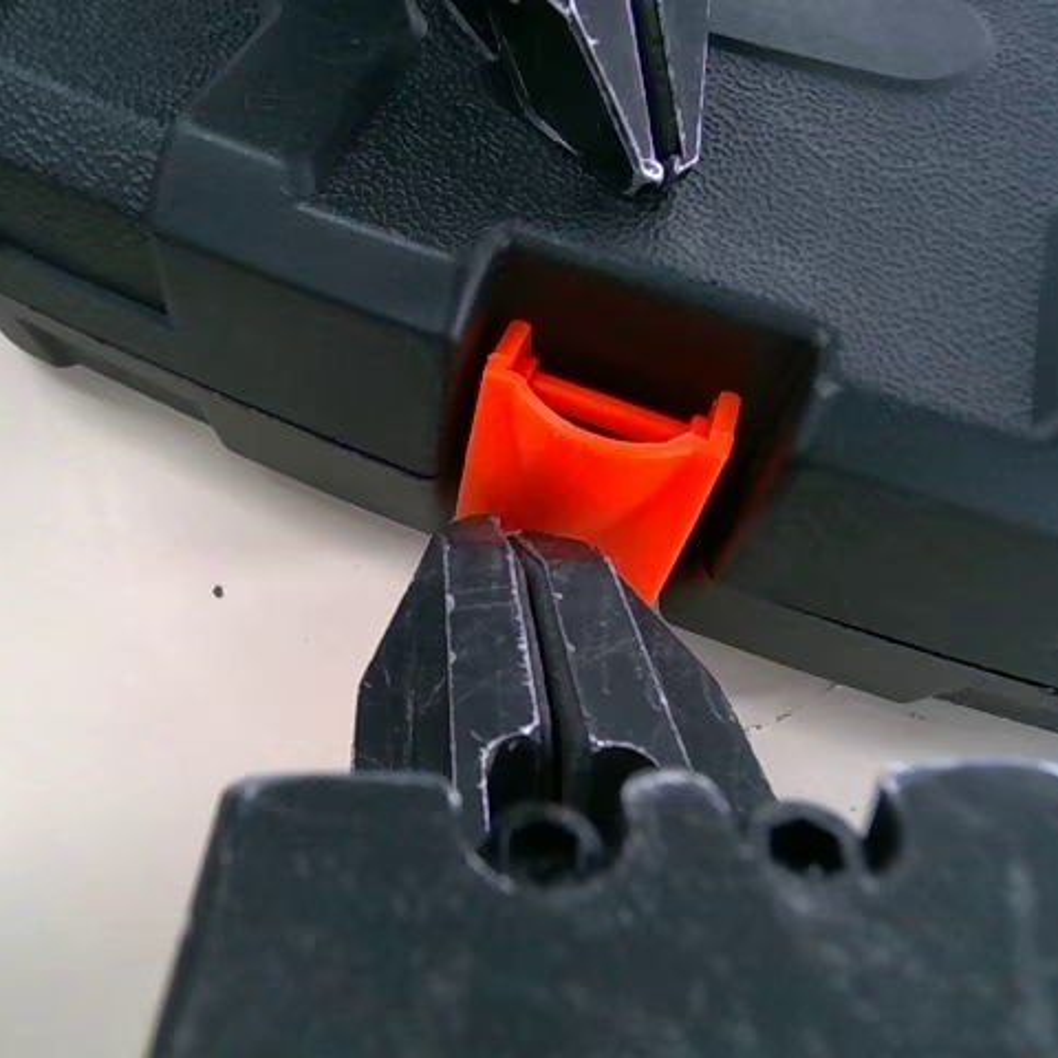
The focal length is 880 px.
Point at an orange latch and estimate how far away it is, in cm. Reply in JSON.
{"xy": [600, 474], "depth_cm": 9.1}
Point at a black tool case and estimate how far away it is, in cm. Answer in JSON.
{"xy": [898, 199], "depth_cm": 9.9}
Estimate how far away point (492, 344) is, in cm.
10.1
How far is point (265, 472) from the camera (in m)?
0.148
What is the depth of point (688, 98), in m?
0.096
